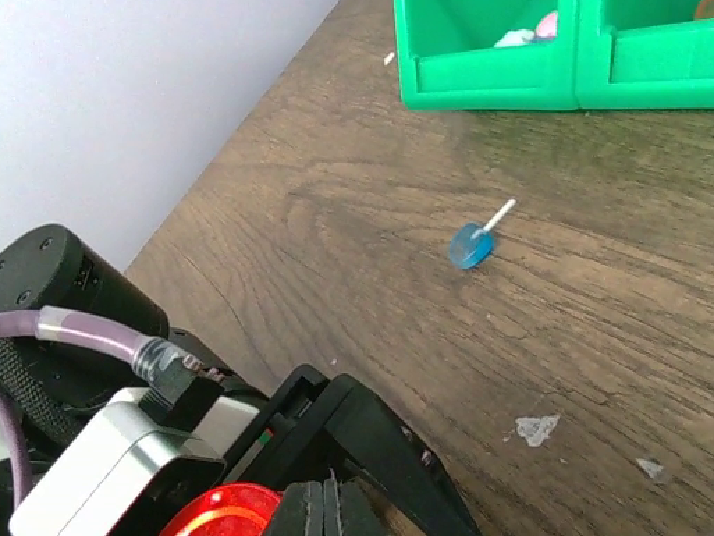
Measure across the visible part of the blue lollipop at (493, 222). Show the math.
Physical size ≈ 4.3 cm
Opposite edges: (453, 263), (516, 200)
Size in pixels = √((516 - 453)² + (263 - 200)²) = 89 px
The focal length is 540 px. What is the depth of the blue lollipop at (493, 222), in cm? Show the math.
Distance = focal length × physical size / size in pixels = 540 × 4.3 / 89 = 26.1 cm
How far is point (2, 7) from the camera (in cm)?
51.7
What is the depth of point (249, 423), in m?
0.19
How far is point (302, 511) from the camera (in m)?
0.08
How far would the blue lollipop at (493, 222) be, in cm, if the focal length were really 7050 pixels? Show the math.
Distance = focal length × physical size / size in pixels = 7050 × 4.3 / 89 = 340.6 cm
